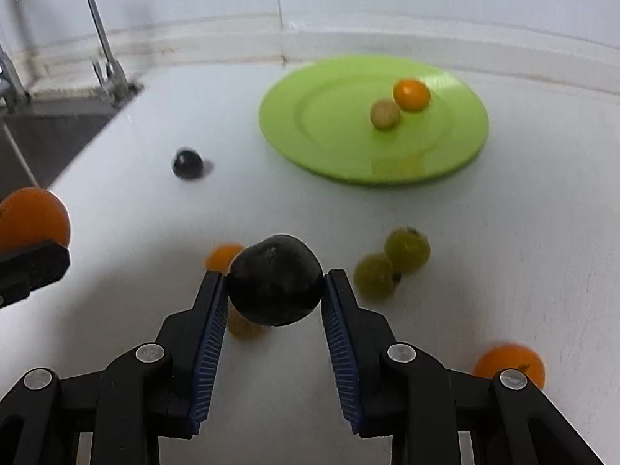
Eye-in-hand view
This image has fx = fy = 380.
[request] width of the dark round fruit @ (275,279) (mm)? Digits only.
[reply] 30
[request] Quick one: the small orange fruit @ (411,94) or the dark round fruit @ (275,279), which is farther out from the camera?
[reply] small orange fruit
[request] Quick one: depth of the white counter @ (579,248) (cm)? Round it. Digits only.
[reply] 21
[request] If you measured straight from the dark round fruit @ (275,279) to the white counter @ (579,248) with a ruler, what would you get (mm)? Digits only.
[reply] 253
